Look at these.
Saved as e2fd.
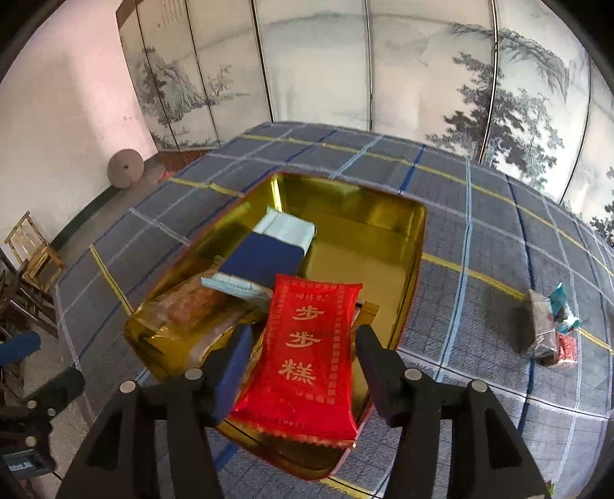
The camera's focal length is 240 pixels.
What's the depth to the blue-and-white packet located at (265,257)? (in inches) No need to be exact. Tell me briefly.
Maybe 7 inches.
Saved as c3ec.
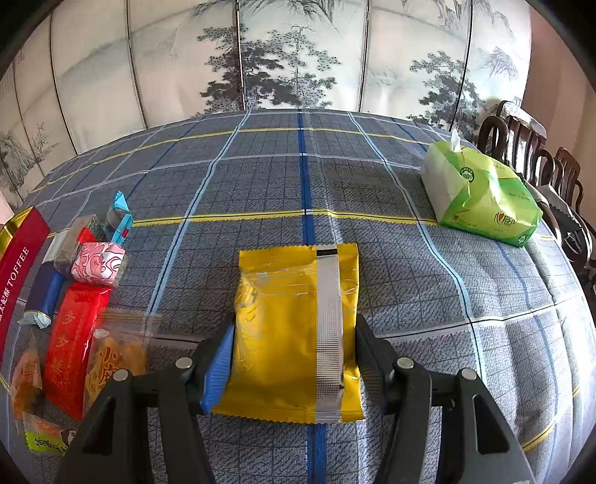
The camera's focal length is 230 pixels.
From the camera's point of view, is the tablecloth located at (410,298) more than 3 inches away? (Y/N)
Y.
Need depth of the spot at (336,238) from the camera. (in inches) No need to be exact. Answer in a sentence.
That's 7 inches.
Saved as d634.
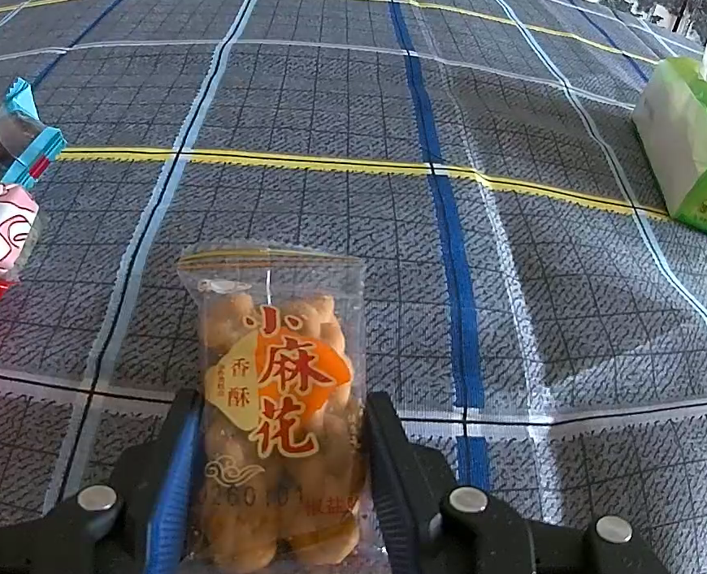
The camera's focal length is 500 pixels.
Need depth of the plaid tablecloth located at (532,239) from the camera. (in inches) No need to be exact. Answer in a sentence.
It's 7 inches away.
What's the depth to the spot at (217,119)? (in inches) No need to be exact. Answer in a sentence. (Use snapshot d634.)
It's about 8 inches away.
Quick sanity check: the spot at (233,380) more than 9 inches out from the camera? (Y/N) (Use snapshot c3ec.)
N.
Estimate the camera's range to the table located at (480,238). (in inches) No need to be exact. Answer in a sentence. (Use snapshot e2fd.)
It's 9 inches away.
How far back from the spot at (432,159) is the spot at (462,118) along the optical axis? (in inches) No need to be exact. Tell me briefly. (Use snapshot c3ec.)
Roughly 22 inches farther from the camera.
